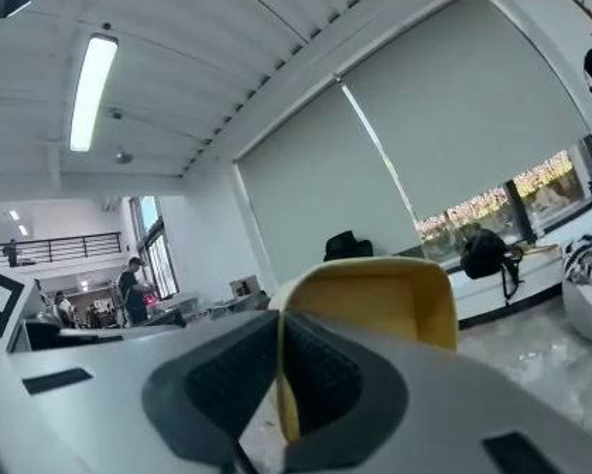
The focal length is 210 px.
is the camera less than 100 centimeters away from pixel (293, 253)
no

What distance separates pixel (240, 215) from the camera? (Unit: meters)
2.66 meters

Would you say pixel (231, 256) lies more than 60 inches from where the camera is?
yes

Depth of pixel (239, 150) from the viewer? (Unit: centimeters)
254 centimeters

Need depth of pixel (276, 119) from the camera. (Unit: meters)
2.18 meters

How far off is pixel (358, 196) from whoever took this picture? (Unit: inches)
78 inches

